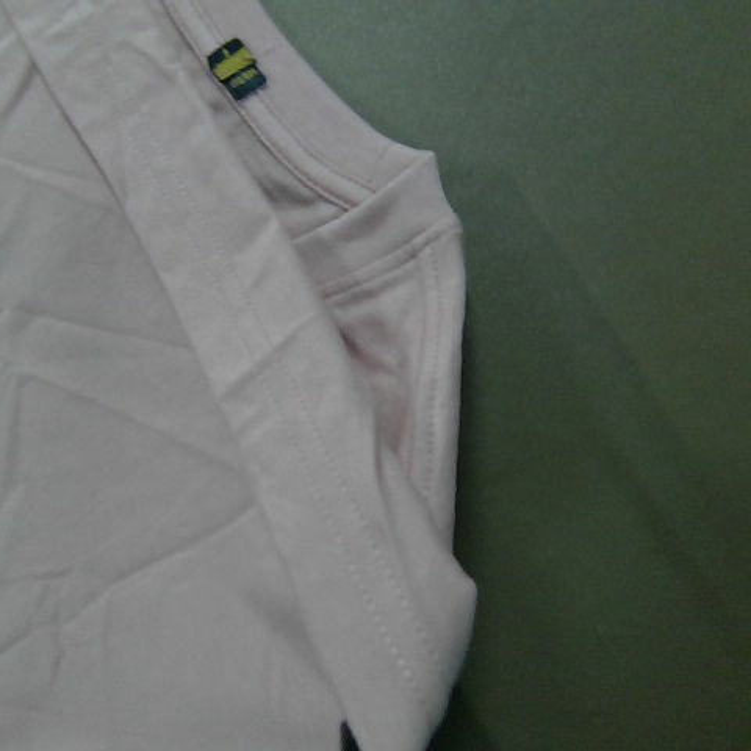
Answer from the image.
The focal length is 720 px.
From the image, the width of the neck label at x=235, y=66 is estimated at 0.5 inches.
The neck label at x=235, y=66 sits 8.4 inches from the camera.
